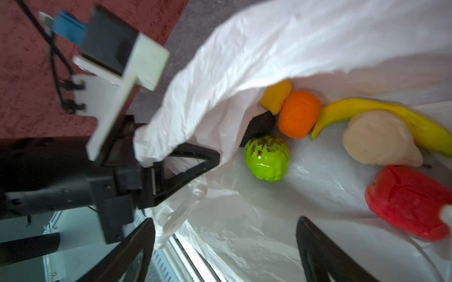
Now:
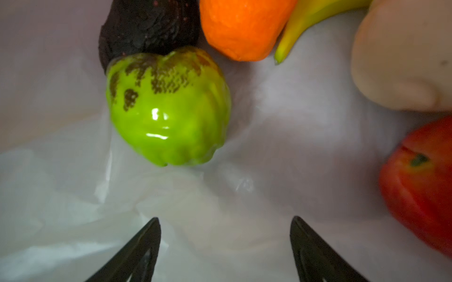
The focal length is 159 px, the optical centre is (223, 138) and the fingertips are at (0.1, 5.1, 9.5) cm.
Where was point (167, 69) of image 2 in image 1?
[271, 145]
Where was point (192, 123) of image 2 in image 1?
[279, 162]
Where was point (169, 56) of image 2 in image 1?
[270, 140]
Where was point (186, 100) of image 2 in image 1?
[277, 155]
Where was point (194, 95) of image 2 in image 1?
[279, 153]
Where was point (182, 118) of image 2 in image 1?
[275, 160]
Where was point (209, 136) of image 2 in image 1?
[283, 168]
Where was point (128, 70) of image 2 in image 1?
[258, 144]
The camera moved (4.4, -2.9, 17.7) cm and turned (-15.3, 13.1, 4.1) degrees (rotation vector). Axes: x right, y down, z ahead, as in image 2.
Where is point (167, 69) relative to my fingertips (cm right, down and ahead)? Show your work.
Match in image 1: (271, 145)
Lens distortion: small
Corrected for the turn = (271, 145) rotated by (15.3, -13.1, -4.1) degrees = (233, 100)
Shift in x = 233 - 167 = 66 px
Pixels from centre = 233 - 223 = 10 px
Depth = (focal length * move right - pixels from centre * move ahead) / shift = (159 * 4.4 - 10 * 17.7) / 66 = (699.6 - 177) / 66 = 522.6 / 66 = 7.9 cm
Right of the camera: about -2.8 cm
Down from the camera: about -3.2 cm
Offset = (right, down, depth) - fingertips = (-2.8, -3.2, 7.9) - (0.1, 5.1, 9.5) = (-2.9, -8.3, -1.6) cm
Would the fingertips close on that exact spot? no
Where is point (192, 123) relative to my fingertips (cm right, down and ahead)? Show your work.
Match in image 1: (279, 162)
Lens distortion: small
Corrected for the turn = (279, 162) rotated by (15.3, -13.1, -4.1) degrees = (240, 116)
Shift in x = 240 - 192 = 48 px
Pixels from centre = 240 - 223 = 17 px
Depth = (focal length * move right - pixels from centre * move ahead) / shift = (159 * 4.4 - 17 * 17.7) / 48 = (699.6 - 300.9) / 48 = 398.7 / 48 = 8.3 cm
Right of the camera = (x - centre x) * depth / focal length = (192 - 223) * 8.3 / 159 = -1.6 cm
Down from the camera = (y - centre y) * depth / focal length = (123 - 138) * 8.3 / 159 = -0.8 cm
Offset = (right, down, depth) - fingertips = (-1.6, -0.8, 8.3) - (0.1, 5.1, 9.5) = (-1.7, -5.9, -1.2) cm
Would the fingertips close on that exact spot? no
